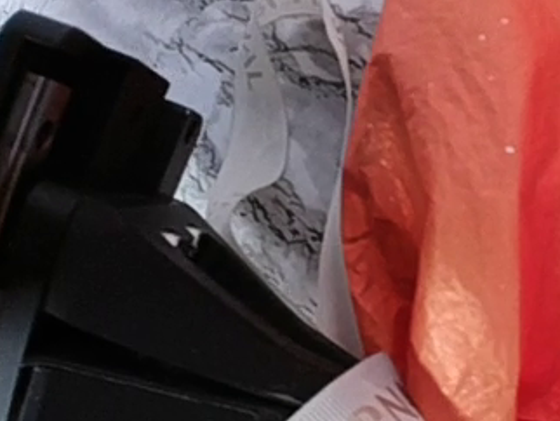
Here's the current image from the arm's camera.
Input: What's the depth to point (381, 143)?
(a) 14.0 cm
(b) 8.6 cm
Output: (a)
Input: What's the depth to point (235, 129)?
(a) 21.4 cm
(b) 69.5 cm
(c) 38.6 cm
Output: (a)
Input: What's the depth to point (240, 279)?
(a) 52.8 cm
(b) 14.0 cm
(c) 7.2 cm
(d) 27.2 cm
Output: (b)
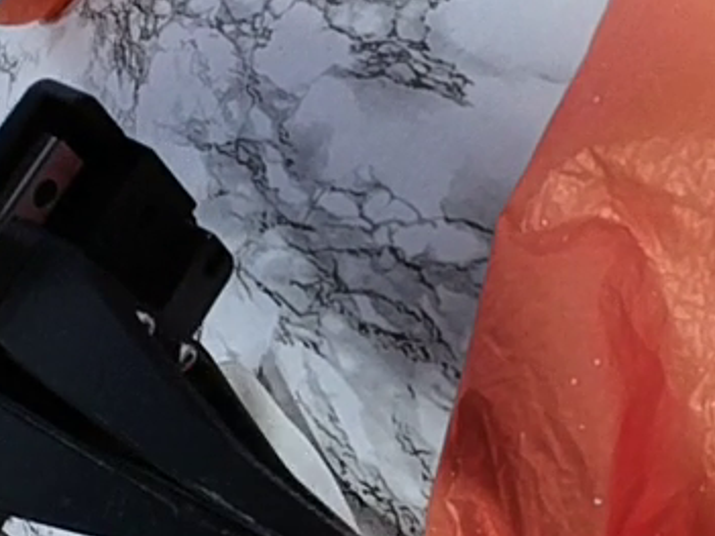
Input: What's the depth to point (282, 304)?
(a) 50.2 cm
(b) 25.8 cm
Output: (b)
Input: What's the depth to point (223, 492)?
(a) 3.1 cm
(b) 5.7 cm
(c) 10.3 cm
Output: (c)
Input: What's the depth to point (524, 243)?
(a) 8.9 cm
(b) 16.9 cm
Output: (b)
